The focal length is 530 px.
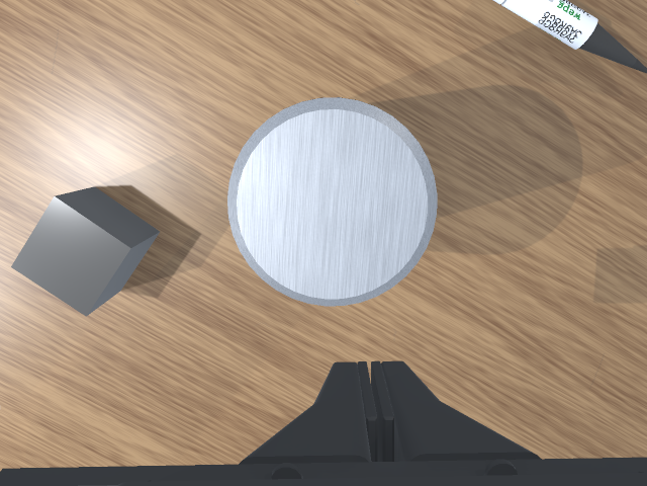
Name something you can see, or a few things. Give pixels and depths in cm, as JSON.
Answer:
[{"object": "can", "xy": [332, 201], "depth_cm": 18.3}, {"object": "cube", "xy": [85, 248], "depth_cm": 25.8}, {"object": "marker", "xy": [573, 28], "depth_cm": 25.7}]

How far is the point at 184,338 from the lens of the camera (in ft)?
1.03

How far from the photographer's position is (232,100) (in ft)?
0.93

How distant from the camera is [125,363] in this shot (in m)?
0.32

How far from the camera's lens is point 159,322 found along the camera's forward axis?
311mm

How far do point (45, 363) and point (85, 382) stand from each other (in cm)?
2.5

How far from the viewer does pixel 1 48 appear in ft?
0.92

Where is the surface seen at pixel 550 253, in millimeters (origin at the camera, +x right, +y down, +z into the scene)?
(127, 6, 297)

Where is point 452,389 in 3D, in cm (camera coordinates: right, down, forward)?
(7.7, 8.7, 31.5)

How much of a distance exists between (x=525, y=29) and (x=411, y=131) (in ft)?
0.25

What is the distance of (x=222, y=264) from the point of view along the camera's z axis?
30.3cm

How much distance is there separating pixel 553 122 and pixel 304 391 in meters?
0.21

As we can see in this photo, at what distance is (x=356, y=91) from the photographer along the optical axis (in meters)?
0.28

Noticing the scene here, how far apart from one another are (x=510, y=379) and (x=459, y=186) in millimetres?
119

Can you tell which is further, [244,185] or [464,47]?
[464,47]

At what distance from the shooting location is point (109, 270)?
260 mm
